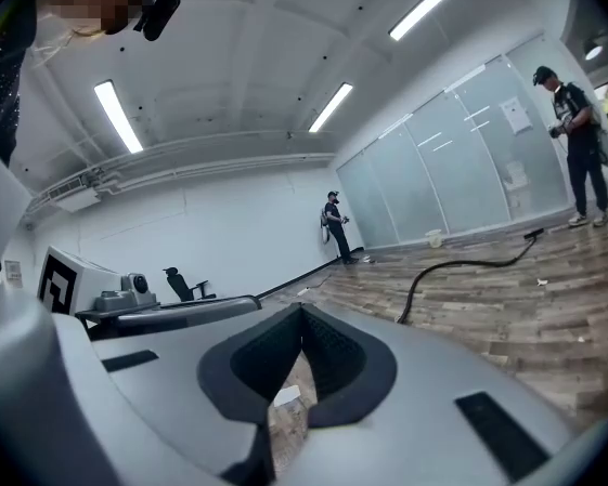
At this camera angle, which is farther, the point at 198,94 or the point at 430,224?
the point at 430,224

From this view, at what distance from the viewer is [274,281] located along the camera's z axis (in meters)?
3.443

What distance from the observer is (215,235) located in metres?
3.021

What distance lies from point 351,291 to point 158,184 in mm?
4108

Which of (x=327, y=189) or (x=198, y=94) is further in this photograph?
(x=327, y=189)

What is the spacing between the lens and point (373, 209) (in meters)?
3.750

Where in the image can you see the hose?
(480, 263)

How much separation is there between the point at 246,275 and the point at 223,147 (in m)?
2.841

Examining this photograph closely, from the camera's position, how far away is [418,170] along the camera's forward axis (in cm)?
249.5

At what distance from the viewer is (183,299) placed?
7.405ft

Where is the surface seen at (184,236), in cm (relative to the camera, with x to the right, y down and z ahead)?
(-231.2, -8.9, 276.1)

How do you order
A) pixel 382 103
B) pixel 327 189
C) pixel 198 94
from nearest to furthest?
1. pixel 198 94
2. pixel 382 103
3. pixel 327 189

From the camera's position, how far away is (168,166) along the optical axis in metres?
2.531

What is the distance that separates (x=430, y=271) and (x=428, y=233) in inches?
42.04

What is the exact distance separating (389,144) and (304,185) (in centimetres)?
222.4

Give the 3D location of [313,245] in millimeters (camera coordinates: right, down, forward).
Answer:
(237, 54, 3950)

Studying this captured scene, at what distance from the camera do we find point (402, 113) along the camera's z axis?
223.2 cm

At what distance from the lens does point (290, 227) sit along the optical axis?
3744 millimetres
